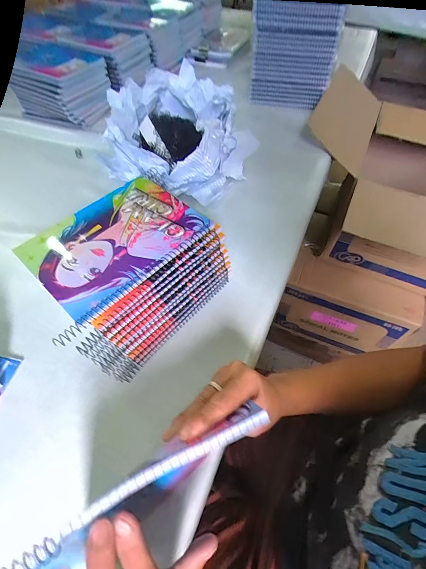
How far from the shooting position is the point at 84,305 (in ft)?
0.980

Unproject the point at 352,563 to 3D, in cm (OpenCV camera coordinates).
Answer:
(10.6, 21.2, 22.1)

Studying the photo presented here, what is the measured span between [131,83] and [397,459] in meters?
0.768

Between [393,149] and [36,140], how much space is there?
985mm

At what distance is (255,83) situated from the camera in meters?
0.785

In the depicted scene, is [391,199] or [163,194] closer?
[163,194]

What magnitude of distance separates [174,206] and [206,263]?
3.41 inches

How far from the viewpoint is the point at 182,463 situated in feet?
0.685

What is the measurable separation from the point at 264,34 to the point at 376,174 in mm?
536

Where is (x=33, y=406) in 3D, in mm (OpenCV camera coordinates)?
(-225, 153, 364)

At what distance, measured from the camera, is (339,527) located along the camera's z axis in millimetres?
259

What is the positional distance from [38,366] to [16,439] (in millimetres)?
87

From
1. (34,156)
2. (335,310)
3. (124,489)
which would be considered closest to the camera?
(124,489)

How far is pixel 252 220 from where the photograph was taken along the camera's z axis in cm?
55.8

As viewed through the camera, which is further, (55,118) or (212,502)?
(55,118)

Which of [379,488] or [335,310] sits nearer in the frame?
[379,488]

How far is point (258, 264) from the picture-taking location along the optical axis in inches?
19.89

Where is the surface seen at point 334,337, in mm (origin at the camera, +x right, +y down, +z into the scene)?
(419, 181, 1003)

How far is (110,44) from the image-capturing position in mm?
814

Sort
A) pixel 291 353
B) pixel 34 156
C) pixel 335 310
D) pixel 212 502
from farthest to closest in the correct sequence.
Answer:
pixel 291 353 → pixel 335 310 → pixel 34 156 → pixel 212 502

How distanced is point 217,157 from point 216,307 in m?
0.315

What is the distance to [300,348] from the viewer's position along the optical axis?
117.0cm

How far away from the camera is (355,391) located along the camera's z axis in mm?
312
